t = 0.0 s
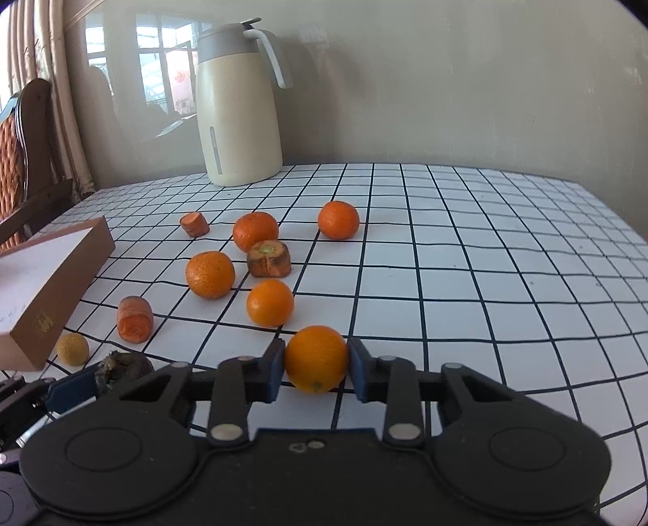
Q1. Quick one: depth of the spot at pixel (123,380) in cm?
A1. approximately 12.9 cm

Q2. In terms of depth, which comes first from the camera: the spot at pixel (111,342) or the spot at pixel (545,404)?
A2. the spot at pixel (545,404)

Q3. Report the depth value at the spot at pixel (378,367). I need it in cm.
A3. approximately 9.7 cm

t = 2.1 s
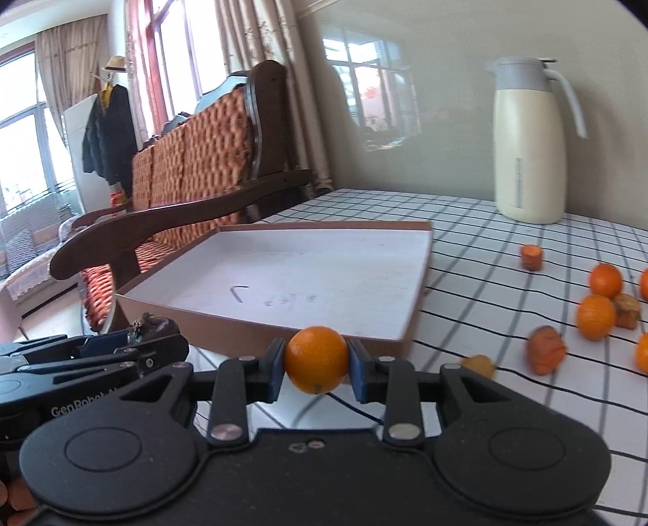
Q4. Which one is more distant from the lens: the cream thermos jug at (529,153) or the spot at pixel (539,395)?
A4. the cream thermos jug at (529,153)

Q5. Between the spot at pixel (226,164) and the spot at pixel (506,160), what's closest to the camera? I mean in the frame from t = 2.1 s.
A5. the spot at pixel (506,160)

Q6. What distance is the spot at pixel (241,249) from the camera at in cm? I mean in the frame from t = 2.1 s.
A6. approximately 46.3 cm

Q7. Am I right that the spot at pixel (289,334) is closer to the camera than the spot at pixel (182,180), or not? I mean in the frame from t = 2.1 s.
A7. yes

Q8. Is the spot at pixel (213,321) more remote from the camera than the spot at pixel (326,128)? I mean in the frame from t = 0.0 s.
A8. no

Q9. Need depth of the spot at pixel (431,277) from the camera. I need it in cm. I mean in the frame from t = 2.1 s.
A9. approximately 31.4 cm

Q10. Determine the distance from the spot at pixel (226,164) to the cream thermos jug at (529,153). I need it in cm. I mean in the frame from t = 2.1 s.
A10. approximately 74.3 cm

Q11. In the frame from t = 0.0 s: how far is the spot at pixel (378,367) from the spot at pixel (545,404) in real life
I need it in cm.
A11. approximately 11.8 cm

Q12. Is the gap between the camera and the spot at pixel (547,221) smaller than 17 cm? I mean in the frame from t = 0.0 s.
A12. no

